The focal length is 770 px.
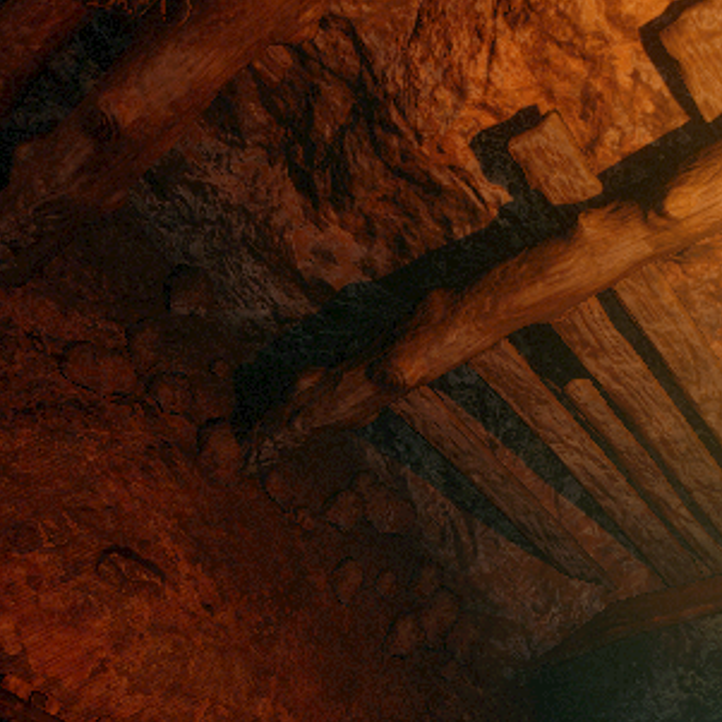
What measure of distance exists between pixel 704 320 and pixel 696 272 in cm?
30

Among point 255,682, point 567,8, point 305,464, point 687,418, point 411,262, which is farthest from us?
point 305,464

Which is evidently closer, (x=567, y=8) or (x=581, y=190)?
(x=567, y=8)

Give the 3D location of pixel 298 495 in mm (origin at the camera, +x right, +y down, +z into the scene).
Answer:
(-363, 828, 4604)

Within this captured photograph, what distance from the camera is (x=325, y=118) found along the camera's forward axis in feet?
12.6

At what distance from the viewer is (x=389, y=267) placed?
4198mm

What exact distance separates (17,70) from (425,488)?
11.0 ft

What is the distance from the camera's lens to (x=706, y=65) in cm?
294

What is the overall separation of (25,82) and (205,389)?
1831mm

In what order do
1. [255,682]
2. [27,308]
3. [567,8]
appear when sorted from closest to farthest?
[567,8], [255,682], [27,308]

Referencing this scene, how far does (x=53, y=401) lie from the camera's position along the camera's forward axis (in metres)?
3.65

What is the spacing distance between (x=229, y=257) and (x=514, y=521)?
7.74ft

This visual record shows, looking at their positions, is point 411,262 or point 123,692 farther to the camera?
point 411,262

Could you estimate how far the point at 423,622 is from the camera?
4.77 m

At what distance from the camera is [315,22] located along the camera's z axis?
113 inches

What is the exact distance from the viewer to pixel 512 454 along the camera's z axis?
4.90m

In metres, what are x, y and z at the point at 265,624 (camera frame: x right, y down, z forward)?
(-0.47, 1.33, 3.77)

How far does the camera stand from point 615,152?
3369 mm

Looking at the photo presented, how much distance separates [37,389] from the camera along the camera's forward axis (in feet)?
11.9

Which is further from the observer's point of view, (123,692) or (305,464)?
(305,464)

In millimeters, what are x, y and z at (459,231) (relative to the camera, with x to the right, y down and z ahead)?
(506, -632, 3891)

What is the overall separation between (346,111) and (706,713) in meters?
5.44

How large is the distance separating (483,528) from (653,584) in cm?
120
